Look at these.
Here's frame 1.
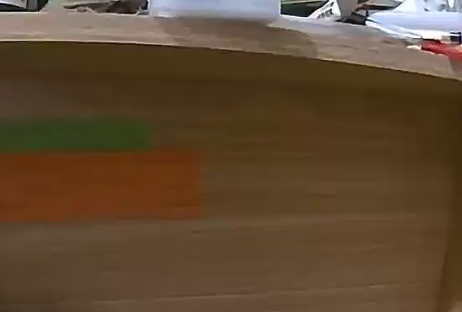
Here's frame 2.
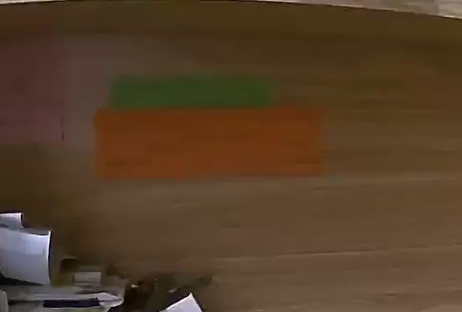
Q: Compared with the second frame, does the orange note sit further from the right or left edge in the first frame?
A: right
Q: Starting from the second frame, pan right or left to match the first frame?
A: right
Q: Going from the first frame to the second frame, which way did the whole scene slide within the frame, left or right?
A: right
